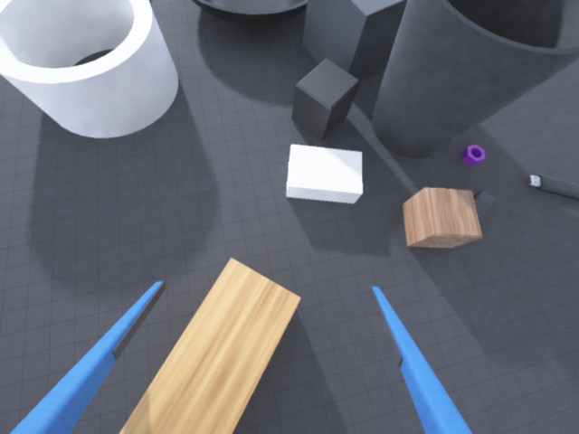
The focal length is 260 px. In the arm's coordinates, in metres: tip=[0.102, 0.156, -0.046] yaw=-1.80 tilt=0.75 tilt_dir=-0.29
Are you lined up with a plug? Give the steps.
Plug: at (482, 203)
Spot straight below the gripper: (268, 290)
Gap right in the image ≈ 0.145 m
Gap up in the image ≈ 0.062 m
Image right, in the arm's axes = (cos(yaw), sin(yaw)) = (cos(-1.80), sin(-1.80)) = (-0.227, -0.974)
Image up, in the arm's axes = (-sin(yaw), cos(yaw)) = (0.974, -0.227)
Move = gap right × image right + gap up × image up = 0.145 × (-0.227, -0.974) + 0.062 × (0.974, -0.227) = (0.027, -0.155) m
Target = tip + move = (0.102, 0.156) + (0.027, -0.155) = (0.129, 0.001) m
Length of the move = √(0.027² + (-0.155)²) = 0.157 m
Lined up (within 0.02 m)? 0.157 ≥ 0.02, so no
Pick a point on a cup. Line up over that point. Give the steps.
Cup: at (467, 66)
Spot straight below the gripper: (268, 290)
Gap right in the image ≈ 0.085 m
Gap up in the image ≈ 0.095 m
Image right, in the arm's axes = (cos(yaw), sin(yaw)) = (cos(-1.80), sin(-1.80)) = (-0.227, -0.974)
Image up, in the arm's axes = (-sin(yaw), cos(yaw)) = (0.974, -0.227)
Move = gap right × image right + gap up × image up = 0.085 × (-0.227, -0.974) + 0.095 × (0.974, -0.227) = (0.073, -0.104) m
Target = tip + move = (0.102, 0.156) + (0.073, -0.104) = (0.175, 0.052) m
Length of the move = √(0.073² + (-0.104)²) = 0.127 m
Lined up already (within 0.02 m)? 0.127 ≥ 0.02, so no
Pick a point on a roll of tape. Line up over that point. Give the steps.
Roll of tape: at (98, 86)
Spot straight below the gripper: (268, 290)
Gap right in the image ≈ -0.102 m
Gap up in the image ≈ 0.108 m
Image right, in the arm's axes = (cos(yaw), sin(yaw)) = (cos(-1.80), sin(-1.80)) = (-0.227, -0.974)
Image up, in the arm's axes = (-sin(yaw), cos(yaw)) = (0.974, -0.227)
Move = gap right × image right + gap up × image up = -0.102 × (-0.227, -0.974) + 0.108 × (0.974, -0.227) = (0.128, 0.075) m
Target = tip + move = (0.102, 0.156) + (0.128, 0.075) = (0.230, 0.231) m
Length of the move = √(0.128² + 0.075²) = 0.148 m
Lined up already (within 0.02 m)? 0.148 ≥ 0.02, so no
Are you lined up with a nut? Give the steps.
Nut: at (475, 153)
Spot straight below the gripper: (268, 290)
Gap right in the image ≈ 0.154 m
Gap up in the image ≈ 0.107 m
Image right, in the arm's axes = (cos(yaw), sin(yaw)) = (cos(-1.80), sin(-1.80)) = (-0.227, -0.974)
Image up, in the arm's axes = (-sin(yaw), cos(yaw)) = (0.974, -0.227)
Move = gap right × image right + gap up × image up = 0.154 × (-0.227, -0.974) + 0.107 × (0.974, -0.227) = (0.069, -0.174) m
Target = tip + move = (0.102, 0.156) + (0.069, -0.174) = (0.171, -0.018) m
Length of the move = √(0.069² + (-0.174)²) = 0.187 m
Lined up (within 0.02 m)? 0.187 ≥ 0.02, so no
